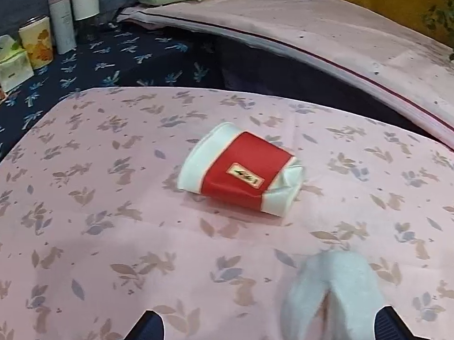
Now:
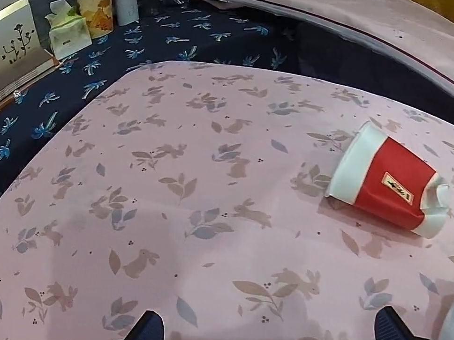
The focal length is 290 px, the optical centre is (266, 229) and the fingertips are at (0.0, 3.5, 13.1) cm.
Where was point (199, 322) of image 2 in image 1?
[85, 297]
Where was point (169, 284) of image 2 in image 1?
[68, 270]
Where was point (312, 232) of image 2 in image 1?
[174, 221]
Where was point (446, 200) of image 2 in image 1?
[295, 179]
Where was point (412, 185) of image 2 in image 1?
[264, 170]
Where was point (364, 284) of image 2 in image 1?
[216, 261]
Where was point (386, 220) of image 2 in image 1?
[238, 205]
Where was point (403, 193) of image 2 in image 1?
[250, 179]
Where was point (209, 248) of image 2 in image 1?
[97, 241]
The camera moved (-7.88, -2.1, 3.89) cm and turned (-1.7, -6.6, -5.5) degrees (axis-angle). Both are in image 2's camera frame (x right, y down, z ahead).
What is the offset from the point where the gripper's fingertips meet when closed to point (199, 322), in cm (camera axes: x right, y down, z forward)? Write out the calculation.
Match in image 1: (85, 297)
Lens distortion: too large to triangulate
Depth ≈ 16.0 cm
Right of the camera ≈ -4.0 cm
Down from the camera ≈ 5.4 cm
From the fingertips = (right, down, depth) - fingertips = (-4.0, 5.4, 16.0) - (0.0, 3.5, 13.1) = (-4.0, 1.9, 2.9) cm
If I closed now, would that point be between the fingertips? no
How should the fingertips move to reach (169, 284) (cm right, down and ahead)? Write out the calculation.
Match in image 1: (68, 270)
Lens distortion: too large to triangulate
Depth ≈ 17.3 cm
Right of the camera ≈ -6.1 cm
Down from the camera ≈ 3.4 cm
From the fingertips = (right, down, depth) - fingertips = (-6.1, 3.4, 17.3) - (0.0, 3.5, 13.1) = (-6.1, -0.1, 4.2) cm
If I closed now, would that point be between the fingertips? no
